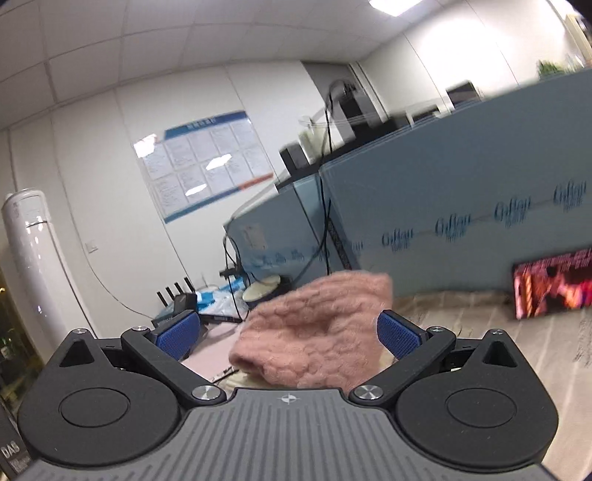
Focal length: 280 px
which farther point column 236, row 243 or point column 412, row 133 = point column 236, row 243
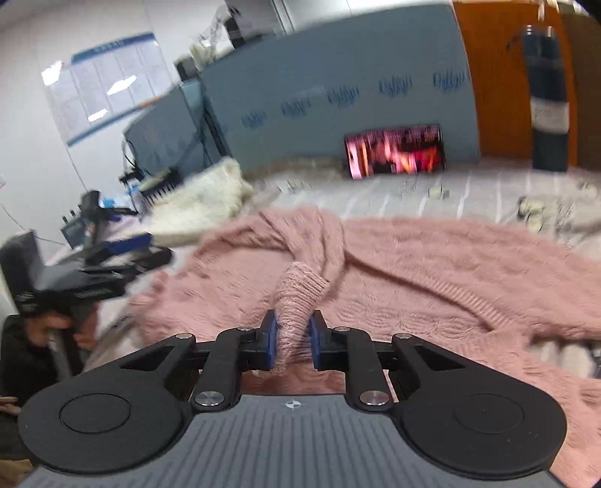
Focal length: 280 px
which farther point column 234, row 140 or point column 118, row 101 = point column 118, row 101
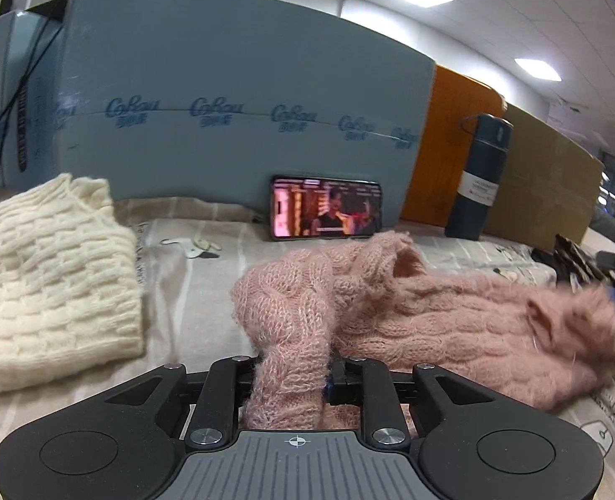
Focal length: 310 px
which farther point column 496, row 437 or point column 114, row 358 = point column 114, row 358
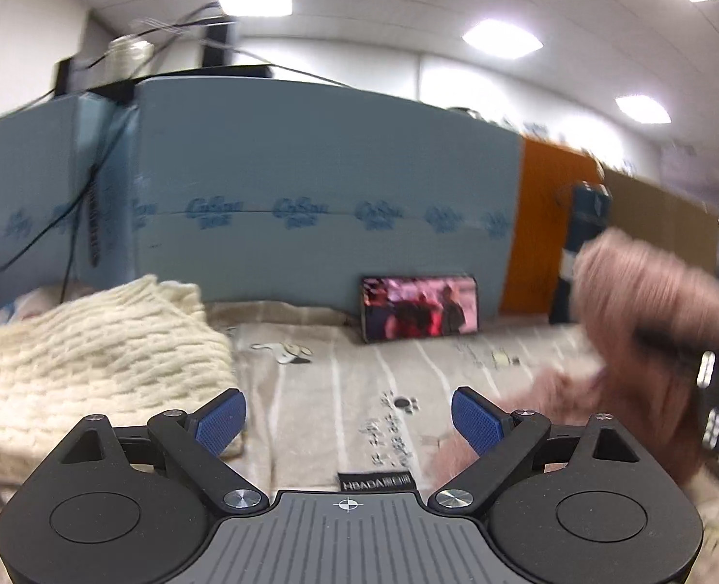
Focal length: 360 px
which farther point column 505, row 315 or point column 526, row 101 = point column 526, row 101
